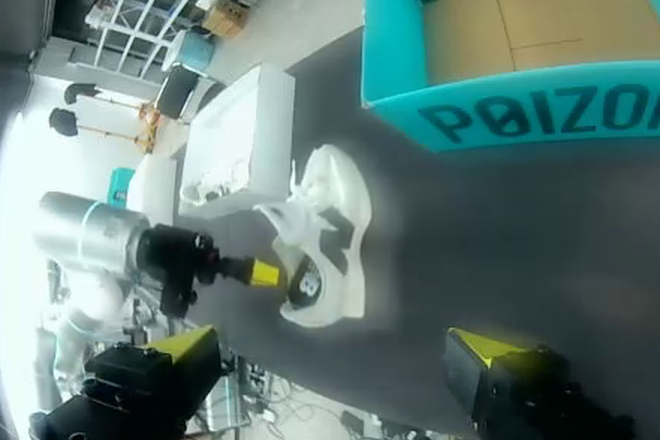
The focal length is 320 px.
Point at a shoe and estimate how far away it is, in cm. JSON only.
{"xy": [321, 226], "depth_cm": 45.1}
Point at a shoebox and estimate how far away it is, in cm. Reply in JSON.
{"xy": [533, 20], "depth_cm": 31.9}
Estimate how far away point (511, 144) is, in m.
0.349
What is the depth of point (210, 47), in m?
3.190
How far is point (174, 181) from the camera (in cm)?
117.2
